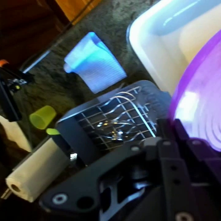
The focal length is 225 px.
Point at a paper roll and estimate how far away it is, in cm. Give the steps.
Position in the image: (36, 170)
Edges: (25, 158), (51, 183)
Size in the image = √((51 − 25)² + (183 − 158)²) = 36 px
Real size ≈ 14.3 cm
Depth = focal length × real size / size in the image = 225 × 14.3 / 36 = 89.4 cm
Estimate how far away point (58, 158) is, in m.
0.948
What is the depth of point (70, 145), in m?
0.790
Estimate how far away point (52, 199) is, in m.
0.085
